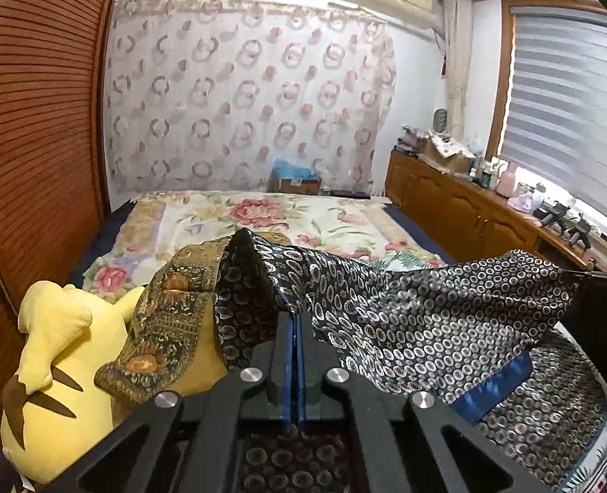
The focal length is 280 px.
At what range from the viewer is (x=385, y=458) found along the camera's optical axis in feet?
0.146

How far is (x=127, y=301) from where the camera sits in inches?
19.21

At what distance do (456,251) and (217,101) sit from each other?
197.0cm

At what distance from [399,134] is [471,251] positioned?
1.275 m

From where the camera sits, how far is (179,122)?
1.703 m

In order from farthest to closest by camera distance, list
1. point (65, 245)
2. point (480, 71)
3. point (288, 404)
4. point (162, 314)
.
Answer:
point (480, 71), point (65, 245), point (162, 314), point (288, 404)

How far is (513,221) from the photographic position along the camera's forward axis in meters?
1.185

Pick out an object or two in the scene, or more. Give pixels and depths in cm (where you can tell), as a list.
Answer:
- yellow plush toy (57,354)
- bed (279,219): 123.4 cm
- patterned garment (422,309)

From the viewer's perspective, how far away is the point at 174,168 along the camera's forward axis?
1.855 meters

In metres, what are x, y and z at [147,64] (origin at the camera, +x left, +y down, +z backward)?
(1.096, -1.309, -1.394)

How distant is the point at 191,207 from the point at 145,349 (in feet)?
3.540

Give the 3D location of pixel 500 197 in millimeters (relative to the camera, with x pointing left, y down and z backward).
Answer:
(-1271, -313, -1412)

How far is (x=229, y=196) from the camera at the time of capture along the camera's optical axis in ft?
4.493

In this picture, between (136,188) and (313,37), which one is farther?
(136,188)

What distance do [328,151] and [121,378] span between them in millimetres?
2174

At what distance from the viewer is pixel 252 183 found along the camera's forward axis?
209.9 centimetres

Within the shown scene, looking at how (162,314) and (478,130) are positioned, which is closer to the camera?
(162,314)

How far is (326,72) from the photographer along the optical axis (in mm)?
1799
